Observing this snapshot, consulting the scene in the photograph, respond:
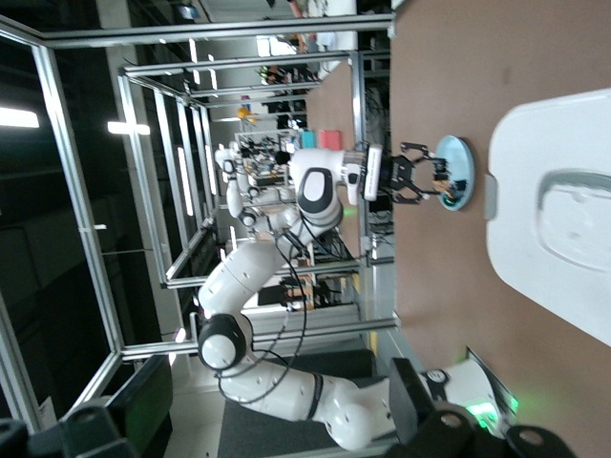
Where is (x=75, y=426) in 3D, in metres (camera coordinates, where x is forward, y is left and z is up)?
(0.100, 0.064, -0.054)

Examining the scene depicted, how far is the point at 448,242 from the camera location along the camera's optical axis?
99.8 cm

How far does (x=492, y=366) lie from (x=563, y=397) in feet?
0.71

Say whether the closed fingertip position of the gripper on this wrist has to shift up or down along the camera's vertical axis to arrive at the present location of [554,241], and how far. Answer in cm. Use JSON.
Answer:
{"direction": "up", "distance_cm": 4.7}

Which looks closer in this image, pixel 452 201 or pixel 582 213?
pixel 582 213

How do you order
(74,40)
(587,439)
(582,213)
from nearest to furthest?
(582,213) < (587,439) < (74,40)

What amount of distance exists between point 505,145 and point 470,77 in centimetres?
42.1

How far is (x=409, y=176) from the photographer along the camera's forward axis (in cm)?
76.1

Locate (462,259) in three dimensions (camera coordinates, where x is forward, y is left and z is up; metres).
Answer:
(0.927, -0.389, -0.072)

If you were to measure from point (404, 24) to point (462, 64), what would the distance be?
0.42 metres

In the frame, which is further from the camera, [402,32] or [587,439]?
[402,32]

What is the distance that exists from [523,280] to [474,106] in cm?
48.5

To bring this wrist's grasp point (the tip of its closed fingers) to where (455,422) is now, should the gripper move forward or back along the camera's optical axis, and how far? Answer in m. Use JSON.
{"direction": "back", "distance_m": 0.062}

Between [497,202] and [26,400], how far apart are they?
116.3cm

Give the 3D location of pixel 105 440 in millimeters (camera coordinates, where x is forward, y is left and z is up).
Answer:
(96, 53, -55)

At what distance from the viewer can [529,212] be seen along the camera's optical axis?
438 millimetres

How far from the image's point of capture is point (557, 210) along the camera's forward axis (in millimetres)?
396

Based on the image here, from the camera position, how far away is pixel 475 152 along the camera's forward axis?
0.81m

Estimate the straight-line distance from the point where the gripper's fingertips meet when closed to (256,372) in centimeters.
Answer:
65.3

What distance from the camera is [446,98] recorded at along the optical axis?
92.7cm

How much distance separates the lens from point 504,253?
0.49 m

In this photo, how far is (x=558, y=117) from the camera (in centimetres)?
37.9

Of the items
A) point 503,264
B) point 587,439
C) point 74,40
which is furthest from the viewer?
point 74,40

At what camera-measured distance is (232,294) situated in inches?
29.63

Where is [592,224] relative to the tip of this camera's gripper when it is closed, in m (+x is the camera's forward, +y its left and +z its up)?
(0.189, -0.285, 0.065)

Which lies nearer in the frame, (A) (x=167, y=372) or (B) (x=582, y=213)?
(A) (x=167, y=372)

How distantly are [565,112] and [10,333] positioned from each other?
1177 mm
